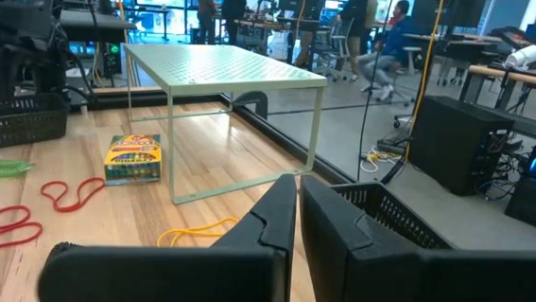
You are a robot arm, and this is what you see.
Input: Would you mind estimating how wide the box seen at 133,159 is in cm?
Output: about 7.3 cm
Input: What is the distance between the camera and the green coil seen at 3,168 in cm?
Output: about 41.4 cm
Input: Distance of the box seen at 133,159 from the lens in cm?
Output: about 43.0 cm
